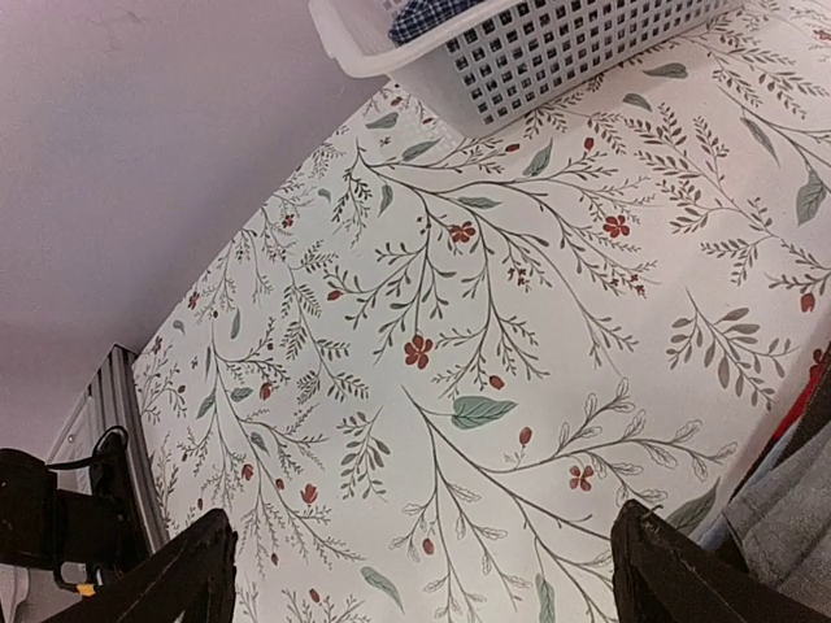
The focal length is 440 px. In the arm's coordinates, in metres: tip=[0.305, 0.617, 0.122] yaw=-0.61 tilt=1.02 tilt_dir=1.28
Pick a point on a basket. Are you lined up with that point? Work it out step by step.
Basket: at (509, 55)
Spot straight below the gripper: (533, 527)
Offset right in the picture ≈ 0.042 m (measured parallel to the ground, though from here the point appears left of the landing spot)
Offset up in the picture ≈ 0.222 m
Picture right, in the arm's axes = (cos(yaw), sin(yaw)) = (cos(-0.61), sin(-0.61)) = (0.820, -0.573)
Picture up, in the arm's axes = (-sin(yaw), cos(yaw)) = (0.573, 0.820)
Move = offset right × picture right + offset up × picture up = 0.042 × (0.820, -0.573) + 0.222 × (0.573, 0.820) = (0.162, 0.158) m
Target = tip + move = (0.305, 0.617) + (0.162, 0.158) = (0.467, 0.775) m
Length of the move = √(0.162² + 0.158²) = 0.226 m
Lined up (within 0.02 m)? 0.226 ≥ 0.02, so no
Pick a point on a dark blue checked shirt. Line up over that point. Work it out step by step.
Dark blue checked shirt: at (420, 16)
Spot straight below the gripper: (533, 527)
Offset right in the picture ≈ 0.013 m (measured parallel to the ground, though from here the point appears left of the landing spot)
Offset up in the picture ≈ 0.205 m
Picture right, in the arm's axes = (cos(yaw), sin(yaw)) = (cos(-0.61), sin(-0.61)) = (0.820, -0.573)
Picture up, in the arm's axes = (-sin(yaw), cos(yaw)) = (0.573, 0.820)
Move = offset right × picture right + offset up × picture up = 0.013 × (0.820, -0.573) + 0.205 × (0.573, 0.820) = (0.128, 0.161) m
Target = tip + move = (0.305, 0.617) + (0.128, 0.161) = (0.433, 0.778) m
Length of the move = √(0.128² + 0.161²) = 0.206 m
Lined up before moving (within 0.02 m)? 0.206 ≥ 0.02, so no
